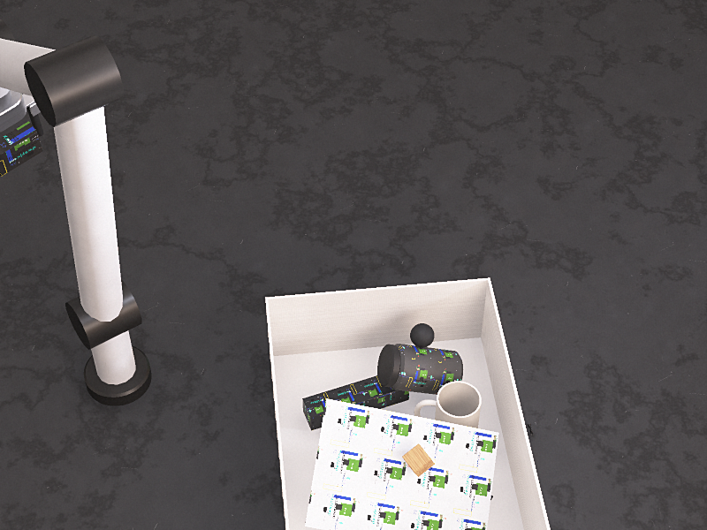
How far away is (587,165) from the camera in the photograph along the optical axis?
273.3 centimetres

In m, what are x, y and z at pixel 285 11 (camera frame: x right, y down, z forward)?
(-0.160, -0.598, 3.067)

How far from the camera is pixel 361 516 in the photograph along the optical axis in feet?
6.858

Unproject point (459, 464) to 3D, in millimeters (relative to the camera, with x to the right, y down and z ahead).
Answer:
(176, 329, 2146)

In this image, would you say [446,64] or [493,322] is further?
[446,64]

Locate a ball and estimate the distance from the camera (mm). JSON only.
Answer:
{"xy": [421, 335], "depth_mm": 2253}

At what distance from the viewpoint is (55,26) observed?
3.029 meters

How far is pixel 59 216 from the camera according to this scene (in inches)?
103.73

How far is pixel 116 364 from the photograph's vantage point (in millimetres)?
2278

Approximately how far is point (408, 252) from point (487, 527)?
62.6 cm

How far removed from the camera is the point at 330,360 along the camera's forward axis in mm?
2395

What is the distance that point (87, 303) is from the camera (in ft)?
7.007

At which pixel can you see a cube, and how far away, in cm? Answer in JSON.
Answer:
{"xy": [418, 460], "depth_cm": 209.0}

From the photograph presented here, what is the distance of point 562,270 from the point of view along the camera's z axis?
2.543 metres

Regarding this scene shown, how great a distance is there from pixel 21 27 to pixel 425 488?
5.140 ft

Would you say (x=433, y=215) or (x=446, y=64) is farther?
(x=446, y=64)

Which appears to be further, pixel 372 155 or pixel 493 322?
pixel 372 155

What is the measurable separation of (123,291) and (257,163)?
626 millimetres

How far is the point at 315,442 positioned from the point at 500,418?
33.1 cm
